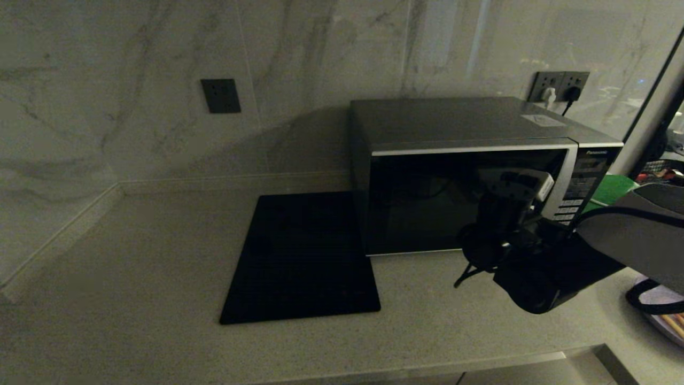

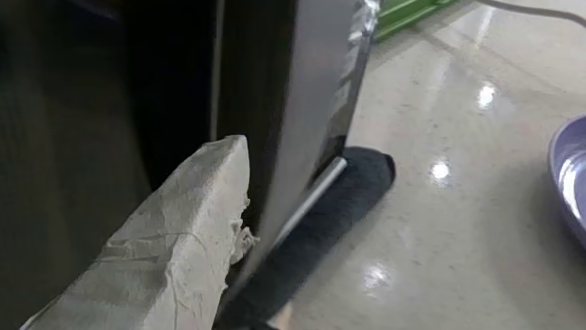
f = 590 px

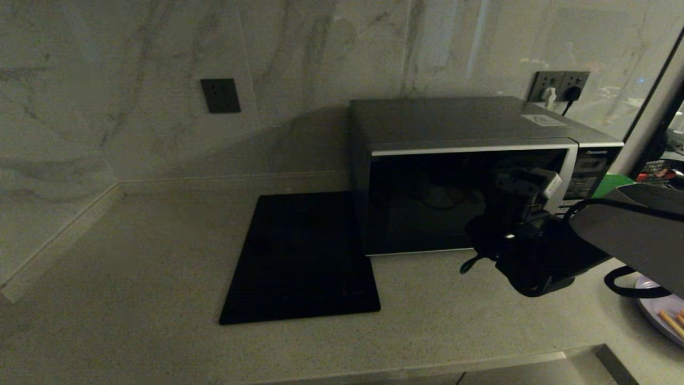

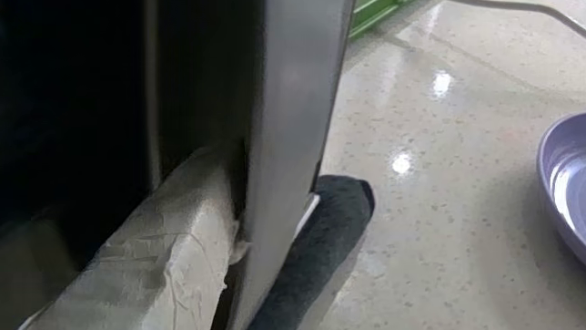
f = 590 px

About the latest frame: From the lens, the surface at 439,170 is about 0.369 m away.
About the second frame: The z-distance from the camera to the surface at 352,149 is 0.363 m.
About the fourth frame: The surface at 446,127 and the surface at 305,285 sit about 0.192 m from each other.
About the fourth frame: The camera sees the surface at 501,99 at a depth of 0.441 m.
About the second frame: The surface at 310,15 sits 0.140 m from the camera.
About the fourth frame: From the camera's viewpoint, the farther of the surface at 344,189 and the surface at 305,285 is the surface at 344,189.
